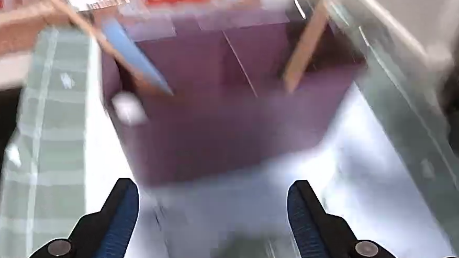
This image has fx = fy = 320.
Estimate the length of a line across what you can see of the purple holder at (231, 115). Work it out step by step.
Real size: about 12.8 cm
Edges: (223, 13), (246, 166)
Apparent size = sqrt((246 - 223)^2 + (166 - 13)^2) = 155 px
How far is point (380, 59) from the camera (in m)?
0.36
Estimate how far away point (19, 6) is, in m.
0.35
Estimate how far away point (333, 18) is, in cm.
25.2
